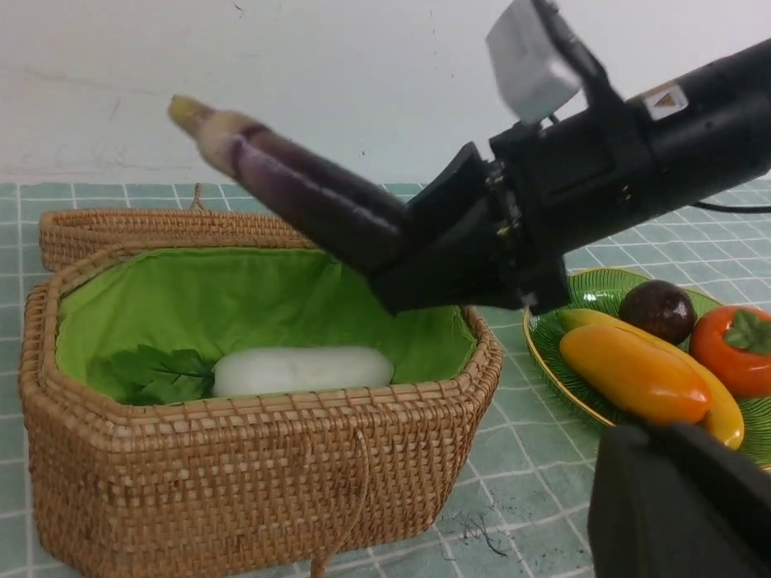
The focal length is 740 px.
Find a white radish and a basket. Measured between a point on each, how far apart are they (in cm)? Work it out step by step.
White radish: at (260, 370), depth ≈ 47.1 cm
Basket: at (223, 486), depth ≈ 38.2 cm
Difference across the image ≈ 5.0 cm
Depth difference = 47.1 − 38.2 = 8.9 cm
Total distance = √(difference across the image² + depth difference²) = √(5.0² + 8.9²) = 10.2 cm
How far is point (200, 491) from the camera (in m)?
0.378
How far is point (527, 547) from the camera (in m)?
0.509
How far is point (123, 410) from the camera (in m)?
0.356
